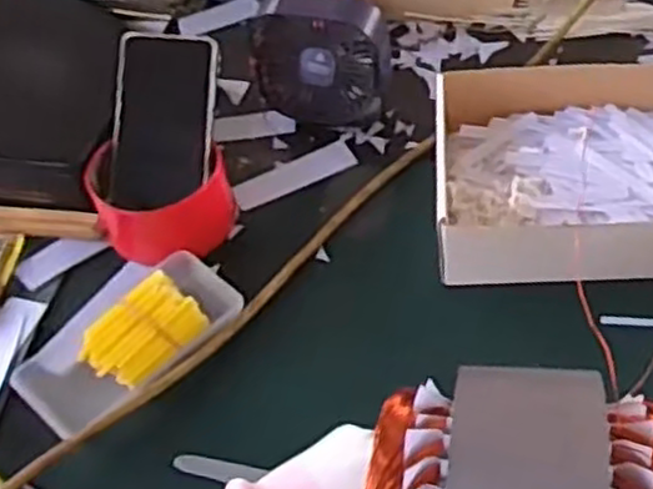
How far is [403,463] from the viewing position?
1.285 feet

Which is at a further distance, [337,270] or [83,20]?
[83,20]

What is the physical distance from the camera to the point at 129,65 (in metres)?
0.74

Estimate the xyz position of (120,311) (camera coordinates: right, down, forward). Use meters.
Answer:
(-0.148, 0.051, 0.683)

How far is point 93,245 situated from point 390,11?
0.38 metres

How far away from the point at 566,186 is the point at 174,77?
1.097ft

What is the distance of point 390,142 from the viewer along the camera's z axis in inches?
31.38

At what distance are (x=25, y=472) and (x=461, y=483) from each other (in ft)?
1.15

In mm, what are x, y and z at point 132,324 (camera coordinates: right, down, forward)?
(-138, 60, 675)

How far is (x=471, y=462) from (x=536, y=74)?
0.48 m

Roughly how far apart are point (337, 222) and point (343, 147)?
0.10 metres

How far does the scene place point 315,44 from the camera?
782 millimetres

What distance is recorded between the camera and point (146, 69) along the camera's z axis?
733 millimetres

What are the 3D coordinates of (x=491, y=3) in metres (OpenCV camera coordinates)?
(0.182, -0.262, 0.895)

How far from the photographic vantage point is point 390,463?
1.293ft

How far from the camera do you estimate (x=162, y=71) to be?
72.9 cm

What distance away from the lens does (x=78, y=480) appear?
2.049ft

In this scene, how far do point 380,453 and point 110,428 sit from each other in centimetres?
29.0

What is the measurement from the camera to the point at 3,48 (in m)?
0.83
